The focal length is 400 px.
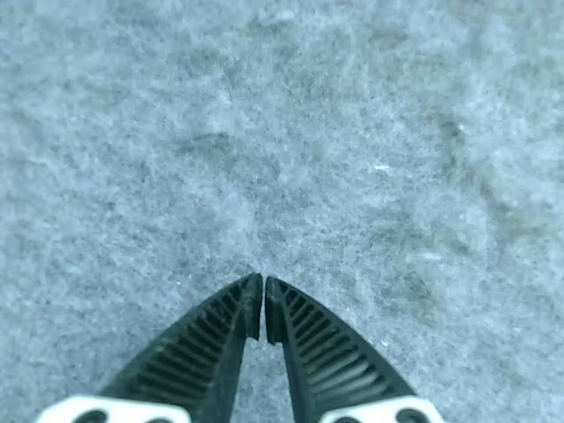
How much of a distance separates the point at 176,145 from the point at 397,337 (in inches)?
3.90

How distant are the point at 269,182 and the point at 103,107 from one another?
0.066 m

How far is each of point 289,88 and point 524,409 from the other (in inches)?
5.12

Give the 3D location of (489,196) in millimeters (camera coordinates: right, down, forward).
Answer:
(66, -5, 133)

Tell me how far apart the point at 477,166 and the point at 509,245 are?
28mm

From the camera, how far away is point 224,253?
13.5cm

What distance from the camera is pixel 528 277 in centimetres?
12.9

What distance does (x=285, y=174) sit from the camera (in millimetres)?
138

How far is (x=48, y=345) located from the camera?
13.2 centimetres

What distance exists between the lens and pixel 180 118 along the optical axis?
0.142 metres

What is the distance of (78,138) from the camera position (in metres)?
0.142

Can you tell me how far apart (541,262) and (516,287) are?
12 mm

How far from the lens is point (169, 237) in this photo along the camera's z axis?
0.136m

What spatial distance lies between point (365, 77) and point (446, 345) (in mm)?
94

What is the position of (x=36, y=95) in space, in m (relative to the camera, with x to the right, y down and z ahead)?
(-0.093, -0.042, 0.145)

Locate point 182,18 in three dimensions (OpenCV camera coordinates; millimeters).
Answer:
(-41, -71, 147)

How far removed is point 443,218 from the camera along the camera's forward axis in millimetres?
133

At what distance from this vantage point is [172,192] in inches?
5.44
